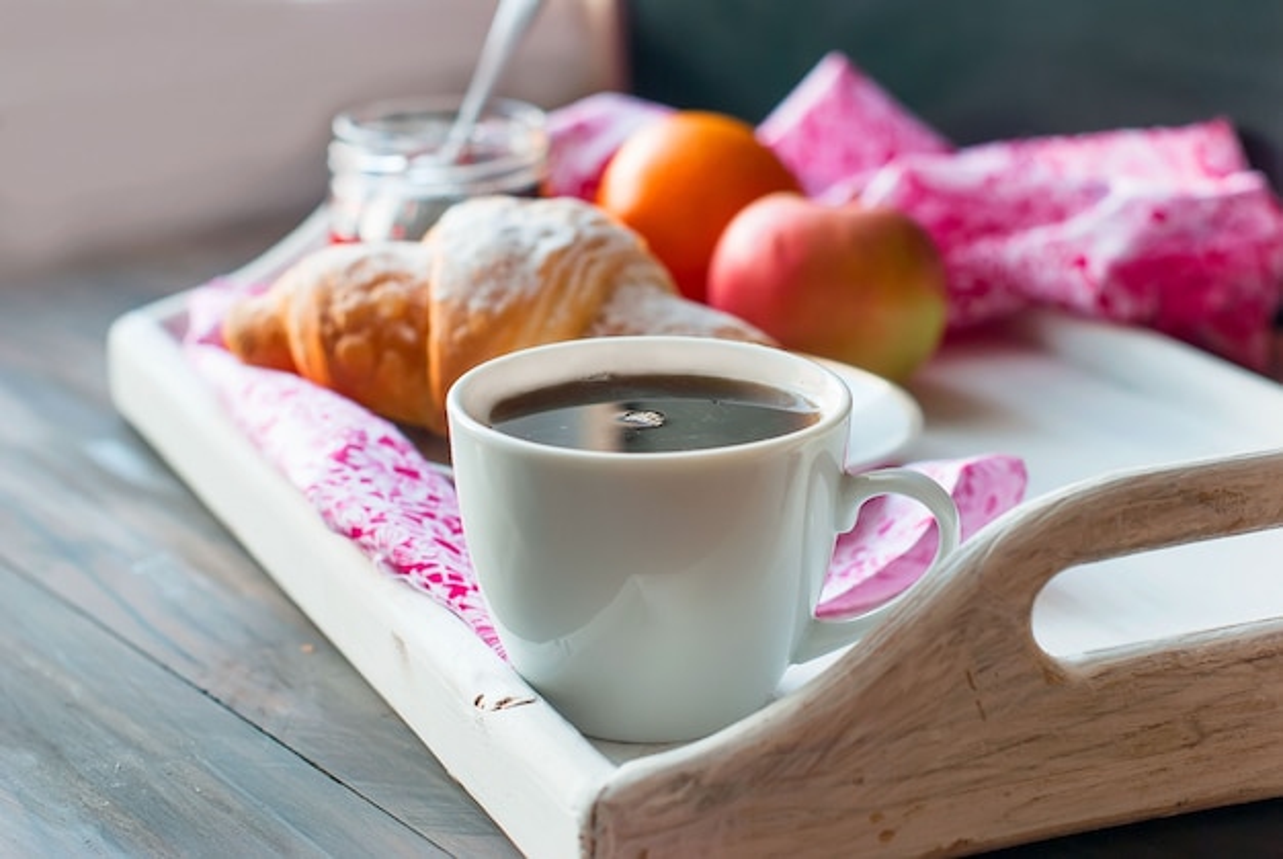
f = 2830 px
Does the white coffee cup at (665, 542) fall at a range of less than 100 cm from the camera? yes
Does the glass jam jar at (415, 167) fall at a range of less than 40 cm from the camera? no
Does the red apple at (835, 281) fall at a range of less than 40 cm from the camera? no
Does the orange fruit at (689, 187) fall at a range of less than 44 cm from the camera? no
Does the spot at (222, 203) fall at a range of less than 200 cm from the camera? yes
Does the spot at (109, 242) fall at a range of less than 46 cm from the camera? no
